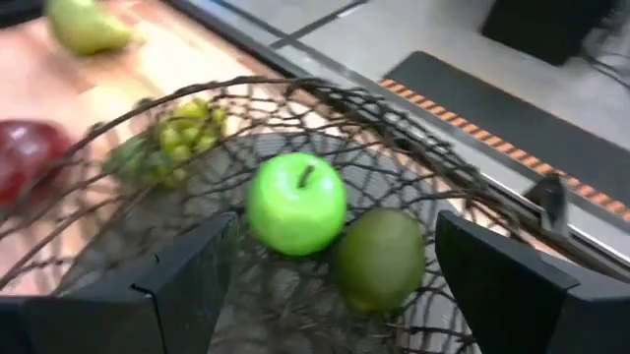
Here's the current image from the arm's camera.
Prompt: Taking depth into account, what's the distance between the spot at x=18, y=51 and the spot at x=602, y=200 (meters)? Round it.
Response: 1.96 m

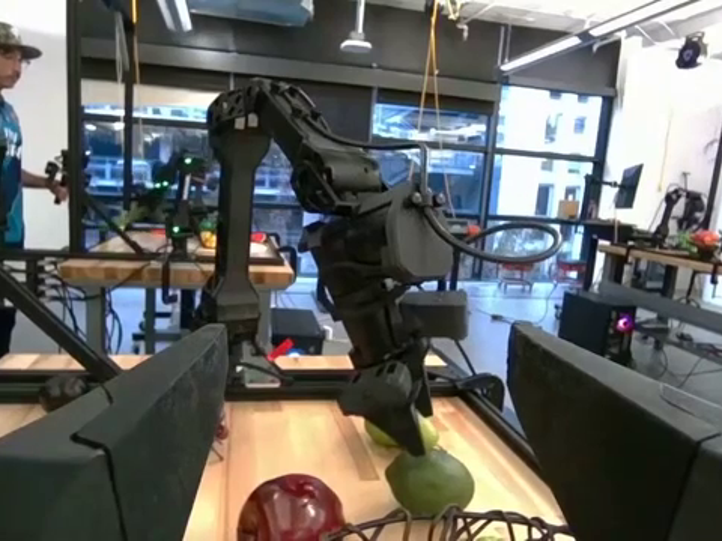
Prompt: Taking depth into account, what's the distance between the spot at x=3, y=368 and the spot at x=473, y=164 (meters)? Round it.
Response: 4.56 m

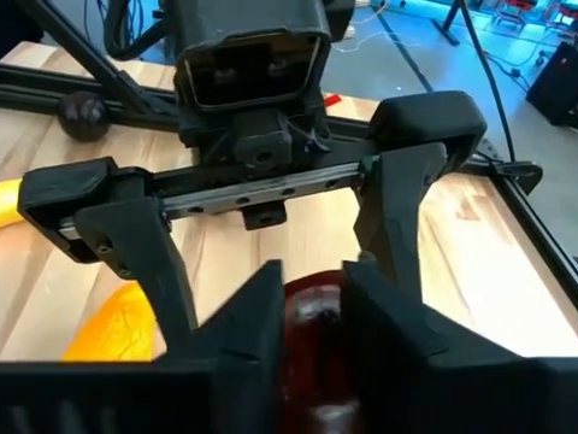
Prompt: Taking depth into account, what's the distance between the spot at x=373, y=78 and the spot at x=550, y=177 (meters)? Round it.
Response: 1.20 m

